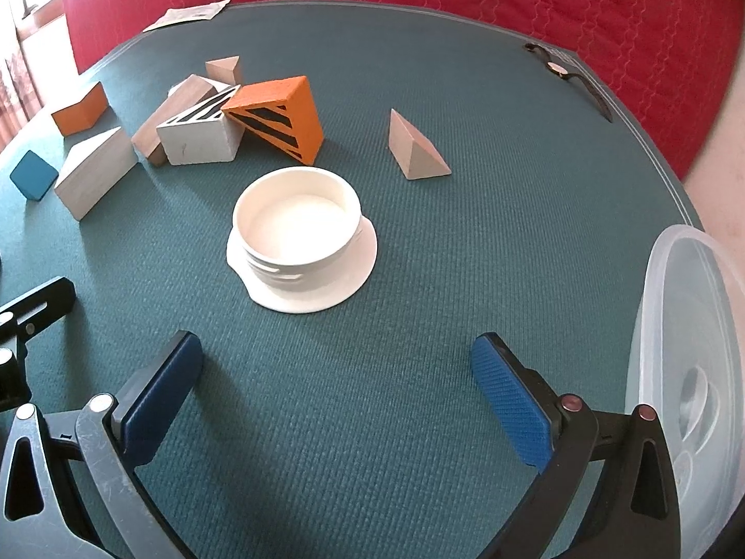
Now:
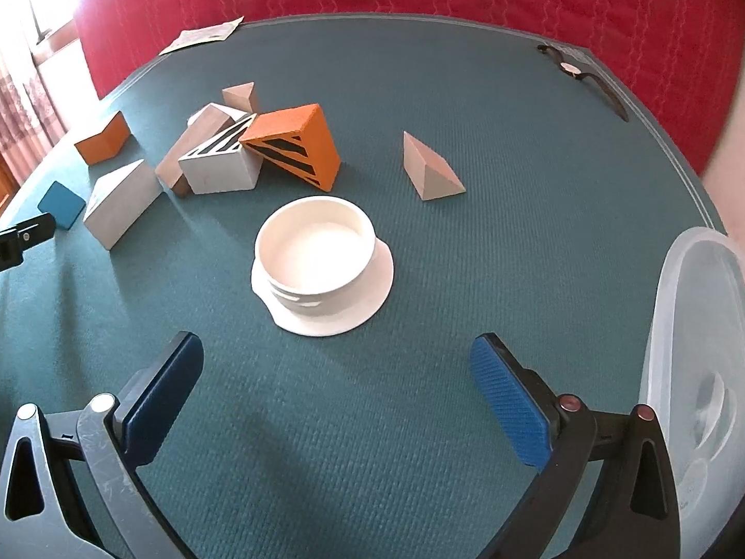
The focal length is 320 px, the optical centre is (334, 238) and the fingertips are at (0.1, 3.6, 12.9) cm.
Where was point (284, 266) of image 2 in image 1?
[263, 237]
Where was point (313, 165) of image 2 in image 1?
[297, 137]
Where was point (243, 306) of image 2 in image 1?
[217, 278]
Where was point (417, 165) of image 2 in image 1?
[404, 143]
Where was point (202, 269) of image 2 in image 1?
[175, 240]
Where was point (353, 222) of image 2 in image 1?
[337, 195]
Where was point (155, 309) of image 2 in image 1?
[124, 281]
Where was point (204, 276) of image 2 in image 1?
[177, 247]
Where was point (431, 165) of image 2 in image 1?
[418, 143]
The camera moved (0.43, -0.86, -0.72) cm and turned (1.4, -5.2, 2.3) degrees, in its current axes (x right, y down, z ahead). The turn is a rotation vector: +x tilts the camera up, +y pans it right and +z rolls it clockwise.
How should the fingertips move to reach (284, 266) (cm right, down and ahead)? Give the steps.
Match in image 1: (263, 237)
Lens distortion: small
Without the rotation = (263, 237) rotated by (-1.4, 5.2, -2.3) degrees = (293, 247)
Shift in y = 247 - 266 = -19 px
Pixels from centre = 247 - 238 = 9 px
Depth = (focal length * move down - pixels from centre * move ahead) / shift = (320 * (-0.86) - 9 * (-0.72)) / (-19) = (-275.2 - (-6.48)) / (-19) = -268.72 / (-19) = 14.1 cm
Right of the camera = (x - centre x) * depth / focal length = (284 - 334) * 14.1 / 320 = -2.2 cm
Down from the camera = (y - centre y) * depth / focal length = (266 - 238) * 14.1 / 320 = 1.2 cm
Offset = (right, down, depth) - fingertips = (-2.2, 1.2, 14.1) - (0.1, 3.6, 12.9) = (-2.3, -2.4, 1.2) cm
Between the fingers? no
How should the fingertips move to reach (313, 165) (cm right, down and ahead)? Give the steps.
Match in image 1: (297, 137)
Lens distortion: too large to triangulate
Depth by eye: about 16.5 cm
Right of the camera = (x - centre x) * depth / focal length = (313 - 334) * 16.5 / 320 = -1.1 cm
Down from the camera = (y - centre y) * depth / focal length = (165 - 238) * 16.5 / 320 = -3.8 cm
Offset = (right, down, depth) - fingertips = (-1.1, -3.8, 16.5) - (0.1, 3.6, 12.9) = (-1.2, -7.4, 3.6) cm
Between the fingers? no
